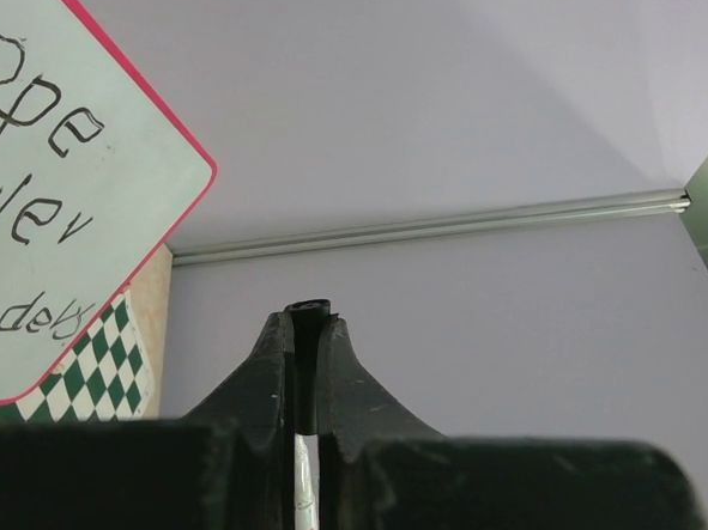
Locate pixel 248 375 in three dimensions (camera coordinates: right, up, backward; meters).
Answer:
(-0.020, -0.021, -0.098)

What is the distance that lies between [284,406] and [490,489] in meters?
0.058

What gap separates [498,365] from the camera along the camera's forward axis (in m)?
0.870

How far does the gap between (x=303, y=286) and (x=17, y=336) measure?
60.8 cm

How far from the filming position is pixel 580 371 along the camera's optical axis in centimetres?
85.7

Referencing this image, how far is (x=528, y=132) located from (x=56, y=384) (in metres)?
0.720

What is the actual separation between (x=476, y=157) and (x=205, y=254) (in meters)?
0.523

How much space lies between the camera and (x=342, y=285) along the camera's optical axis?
3.131 feet

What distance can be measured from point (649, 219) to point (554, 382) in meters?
0.366

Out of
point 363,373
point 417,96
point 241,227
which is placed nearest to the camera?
point 363,373

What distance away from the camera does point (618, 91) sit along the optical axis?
0.747 meters

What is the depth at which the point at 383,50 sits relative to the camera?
64.2 centimetres

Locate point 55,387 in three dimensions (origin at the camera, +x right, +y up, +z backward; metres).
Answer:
(-0.322, -0.132, -0.529)

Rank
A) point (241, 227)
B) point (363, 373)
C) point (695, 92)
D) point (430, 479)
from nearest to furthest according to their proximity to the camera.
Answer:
point (430, 479) < point (363, 373) < point (695, 92) < point (241, 227)

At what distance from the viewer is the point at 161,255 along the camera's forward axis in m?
0.879

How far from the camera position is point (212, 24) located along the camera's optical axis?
576mm

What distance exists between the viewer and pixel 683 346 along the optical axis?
0.867 meters

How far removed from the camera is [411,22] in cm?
61.1

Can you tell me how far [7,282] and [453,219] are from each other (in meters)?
0.776

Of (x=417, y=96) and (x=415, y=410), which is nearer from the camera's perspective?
(x=417, y=96)

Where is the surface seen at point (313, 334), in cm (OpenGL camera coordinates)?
(-1.1, -1.7, -13.0)

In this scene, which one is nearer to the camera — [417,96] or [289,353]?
[289,353]

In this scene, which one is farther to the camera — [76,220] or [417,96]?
[417,96]
